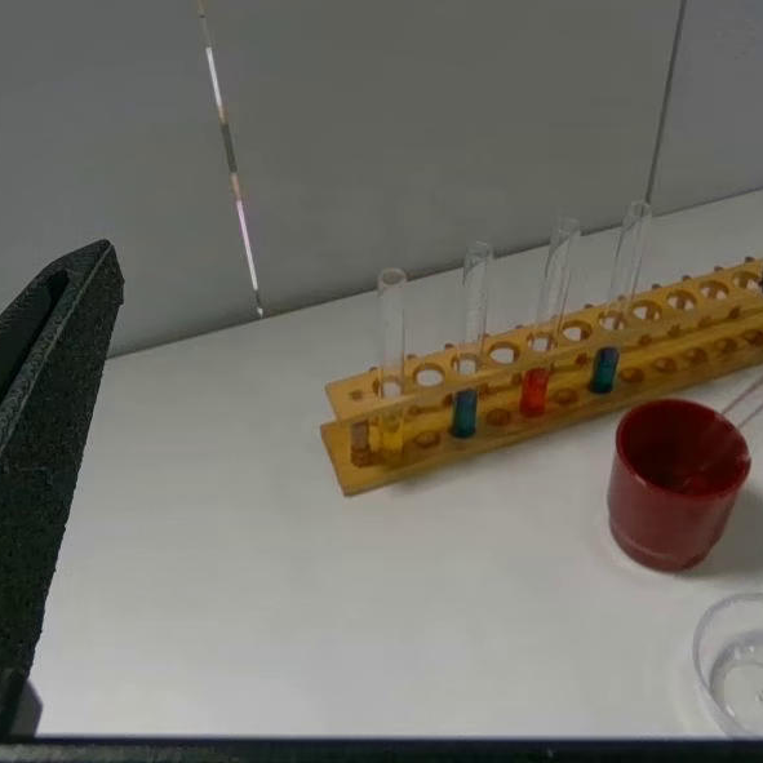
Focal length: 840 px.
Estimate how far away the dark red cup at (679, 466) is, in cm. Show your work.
Real size ≈ 10.8 cm
Endpoints: (659, 568), (692, 403)
Apparent size = √((692 - 659)² + (568 - 403)²) = 168 px
Depth = focal length · real size / apparent size = 840 · 10.8 / 168 = 54.0 cm
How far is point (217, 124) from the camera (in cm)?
65.7
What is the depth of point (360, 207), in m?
0.75
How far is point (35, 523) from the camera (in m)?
0.09
